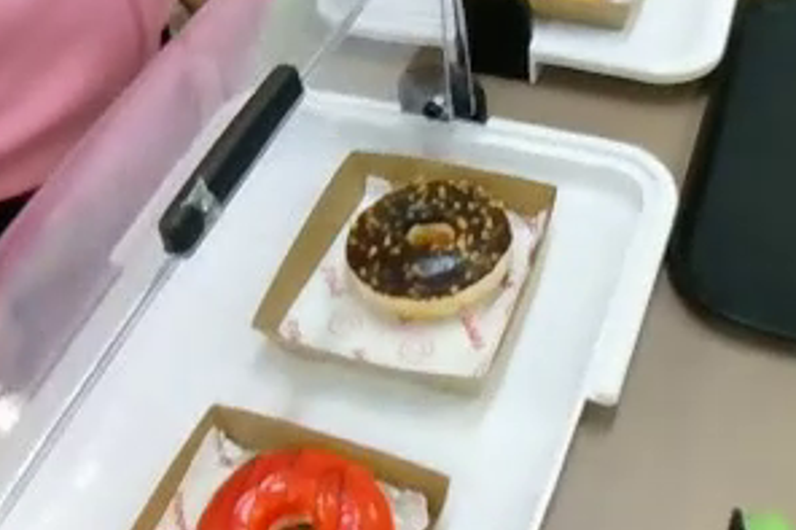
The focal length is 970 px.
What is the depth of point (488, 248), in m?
0.528
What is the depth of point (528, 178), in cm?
55.8
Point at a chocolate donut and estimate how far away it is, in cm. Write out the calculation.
Position in the image: (428, 246)
Edges: (345, 250), (509, 250)
Span in the image = 509 - 345 = 164 px
True span: about 9.1 cm
Distance from the camera = focal length * true span / span in the image = 970 * 9.1 / 164 = 53.8 cm
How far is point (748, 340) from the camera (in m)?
0.505
